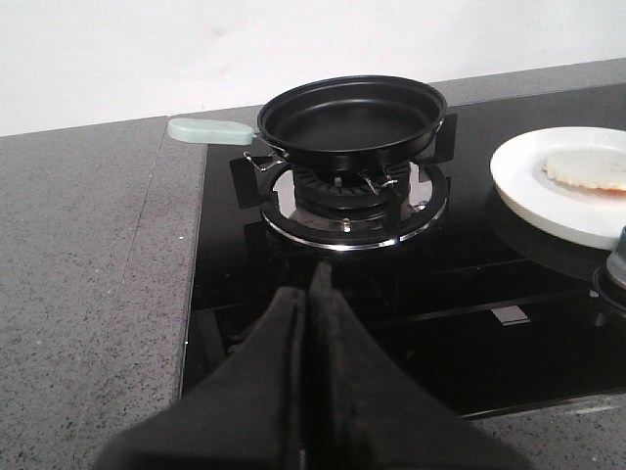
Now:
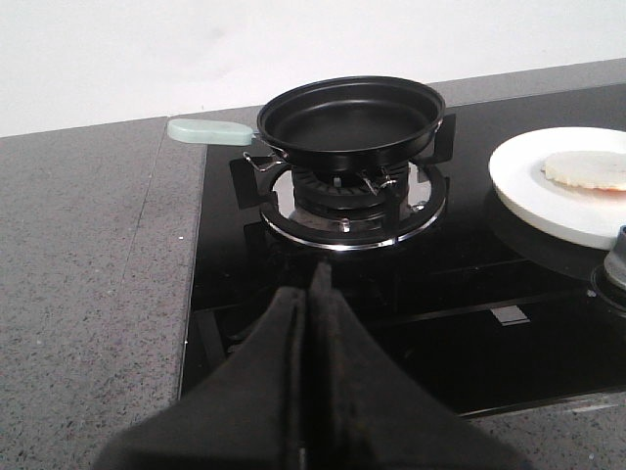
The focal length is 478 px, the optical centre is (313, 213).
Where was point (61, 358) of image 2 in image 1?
[60, 359]
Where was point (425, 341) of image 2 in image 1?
[427, 341]
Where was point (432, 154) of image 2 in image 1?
[433, 154]
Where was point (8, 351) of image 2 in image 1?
[7, 351]
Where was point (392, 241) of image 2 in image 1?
[394, 241]
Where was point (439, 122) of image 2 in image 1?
[441, 122]
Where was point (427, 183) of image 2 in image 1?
[429, 183]
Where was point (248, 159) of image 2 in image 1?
[249, 158]
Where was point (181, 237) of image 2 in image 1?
[181, 237]
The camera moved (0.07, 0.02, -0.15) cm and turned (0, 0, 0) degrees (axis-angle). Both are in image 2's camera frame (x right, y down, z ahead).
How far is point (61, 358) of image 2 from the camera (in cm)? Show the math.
In image 1: (60, 359)
Lens distortion: small
With the camera's turn undone = (60, 359) rotated by (0, 0, 0) degrees = (60, 359)
Disparity in x = 60 - 61 = -1 px, too small to triangulate
Estimated depth ≈ 33.9 cm
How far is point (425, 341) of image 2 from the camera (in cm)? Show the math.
In image 1: (427, 341)
Lens distortion: small
With the camera's turn undone = (427, 341) rotated by (0, 0, 0) degrees = (427, 341)
Disparity in x = 427 - 425 = 2 px, too small to triangulate
Estimated depth ≈ 32.0 cm
